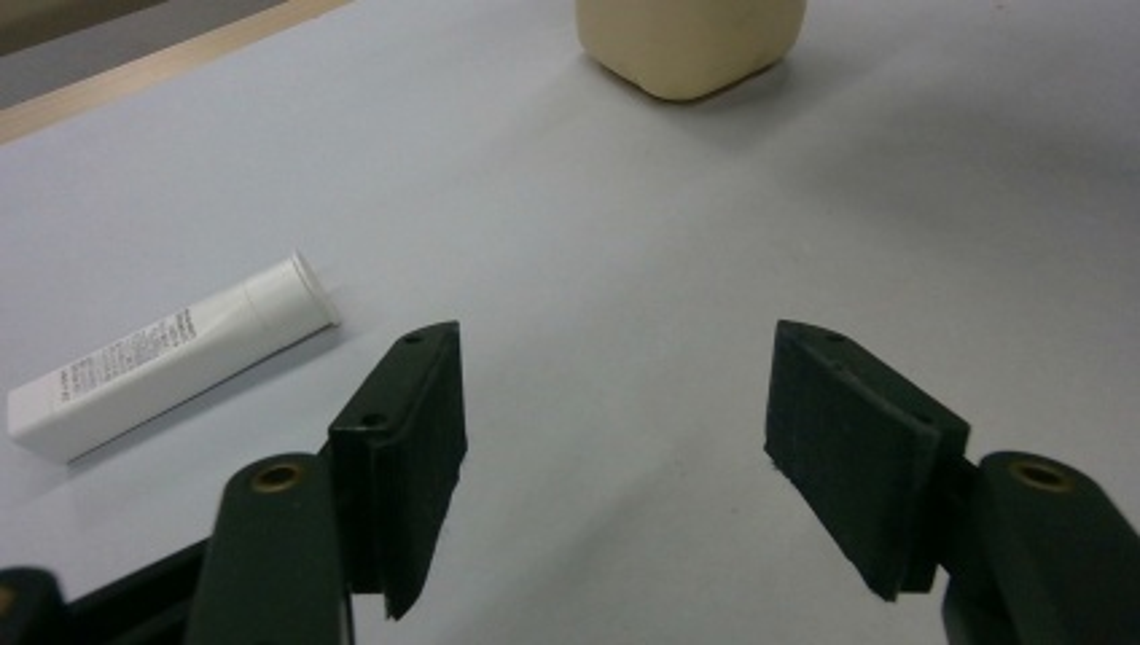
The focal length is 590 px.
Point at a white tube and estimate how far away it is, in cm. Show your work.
Location: (168, 353)
Edge pixels: (150, 326), (185, 398)
Apparent size = sqrt((185 - 150)^2 + (398 - 326)^2) = 80 px
Physical size ≈ 2.4 cm
Distance = focal length * physical size / apparent size = 590 * 2.4 / 80 = 17.7 cm
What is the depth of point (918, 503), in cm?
6.9
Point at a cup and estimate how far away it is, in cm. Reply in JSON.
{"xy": [692, 44], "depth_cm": 22.7}
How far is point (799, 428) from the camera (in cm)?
9.2
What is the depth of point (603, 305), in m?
0.192
